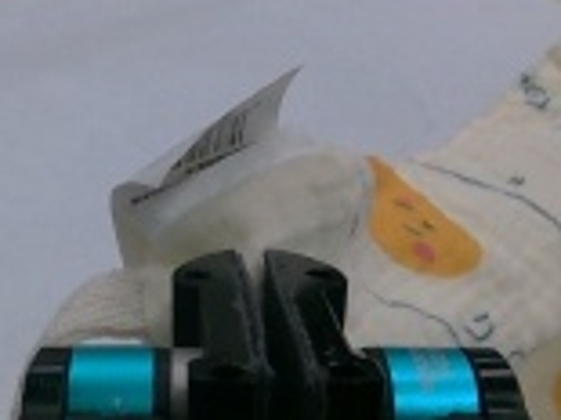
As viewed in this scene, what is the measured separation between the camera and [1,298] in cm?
22.3

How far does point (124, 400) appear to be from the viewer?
0.079 metres

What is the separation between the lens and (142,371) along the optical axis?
8.0cm

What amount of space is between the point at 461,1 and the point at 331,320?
43.3 cm

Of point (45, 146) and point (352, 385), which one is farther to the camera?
point (45, 146)

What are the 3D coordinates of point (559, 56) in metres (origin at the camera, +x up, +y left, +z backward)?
(0.048, -0.086, -0.266)

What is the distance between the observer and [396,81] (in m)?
0.389

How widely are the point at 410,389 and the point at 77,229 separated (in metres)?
0.192

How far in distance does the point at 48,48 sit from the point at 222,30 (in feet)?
0.295

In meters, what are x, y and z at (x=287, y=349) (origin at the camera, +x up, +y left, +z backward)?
(-0.015, -0.001, -0.085)

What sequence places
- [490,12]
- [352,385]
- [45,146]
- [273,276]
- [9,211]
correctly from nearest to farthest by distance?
[352,385]
[273,276]
[9,211]
[45,146]
[490,12]

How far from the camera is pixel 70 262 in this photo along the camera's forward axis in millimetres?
242

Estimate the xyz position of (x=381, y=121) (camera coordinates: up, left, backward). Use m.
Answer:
(0.038, -0.042, -0.354)

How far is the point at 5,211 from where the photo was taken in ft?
0.833

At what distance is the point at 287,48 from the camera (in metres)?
0.393

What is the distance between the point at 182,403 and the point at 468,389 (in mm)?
29

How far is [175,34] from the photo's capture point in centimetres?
38.5

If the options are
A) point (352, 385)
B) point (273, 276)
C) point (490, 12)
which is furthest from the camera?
point (490, 12)

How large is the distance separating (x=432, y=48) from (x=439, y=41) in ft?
0.034

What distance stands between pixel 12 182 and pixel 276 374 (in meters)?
0.205

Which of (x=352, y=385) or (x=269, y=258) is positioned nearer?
(x=352, y=385)

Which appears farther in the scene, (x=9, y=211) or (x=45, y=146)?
(x=45, y=146)

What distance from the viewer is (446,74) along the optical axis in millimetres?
404
